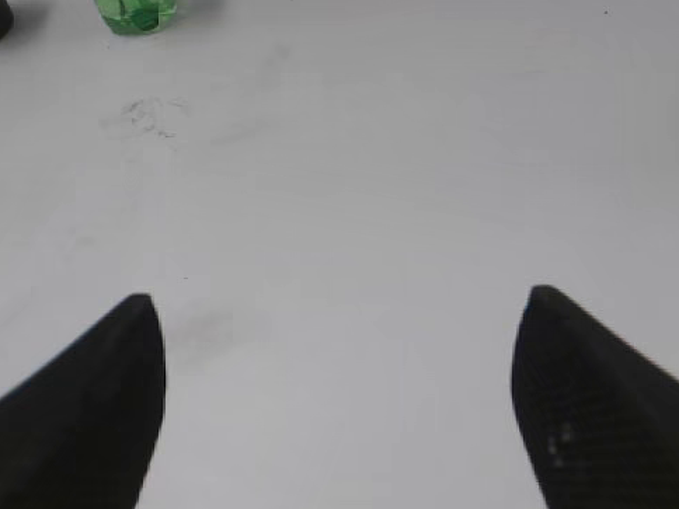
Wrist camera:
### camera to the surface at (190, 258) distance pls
about 16.1 inches

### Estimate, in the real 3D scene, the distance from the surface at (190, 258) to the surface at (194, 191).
about 2.0 inches

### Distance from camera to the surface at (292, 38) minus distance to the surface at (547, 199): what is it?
about 4.2 inches

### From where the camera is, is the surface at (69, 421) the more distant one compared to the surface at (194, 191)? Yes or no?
no

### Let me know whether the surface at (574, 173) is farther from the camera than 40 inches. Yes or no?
no

